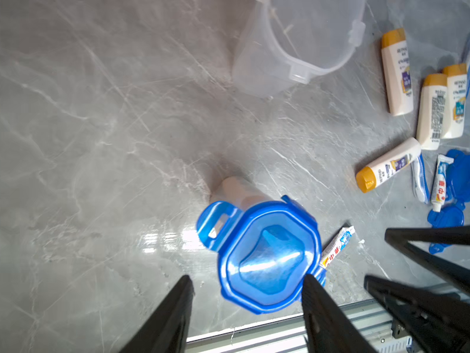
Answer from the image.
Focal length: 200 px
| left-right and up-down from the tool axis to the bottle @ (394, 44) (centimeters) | right: 22 / up: 12 |
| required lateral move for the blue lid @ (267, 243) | right |
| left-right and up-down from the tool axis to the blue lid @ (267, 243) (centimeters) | right: 1 / down: 2 |
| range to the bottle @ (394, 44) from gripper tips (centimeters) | 38 |
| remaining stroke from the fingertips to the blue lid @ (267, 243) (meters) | 0.05 |
